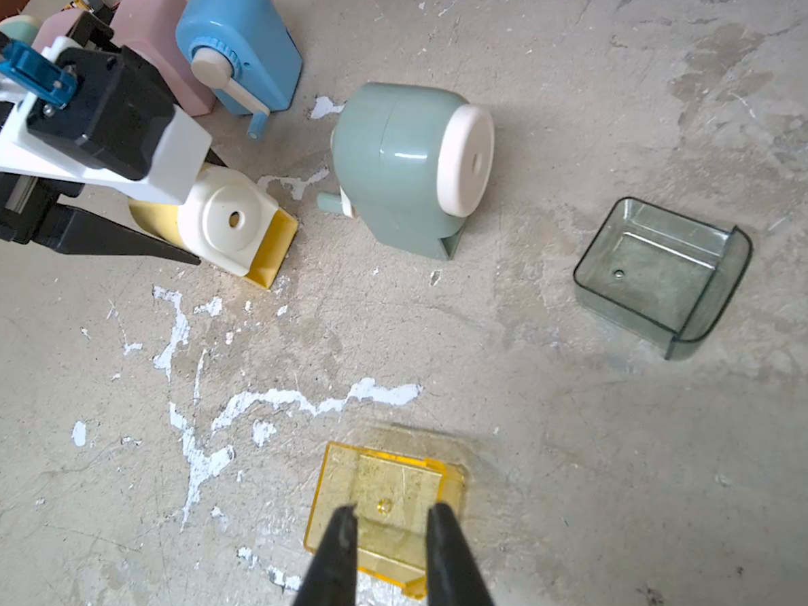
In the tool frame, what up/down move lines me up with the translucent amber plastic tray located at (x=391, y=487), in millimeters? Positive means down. 101
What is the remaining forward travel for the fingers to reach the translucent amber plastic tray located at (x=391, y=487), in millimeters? 94
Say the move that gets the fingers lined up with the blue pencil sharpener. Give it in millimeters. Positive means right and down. (-106, -81)
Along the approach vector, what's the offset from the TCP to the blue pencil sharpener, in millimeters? 279
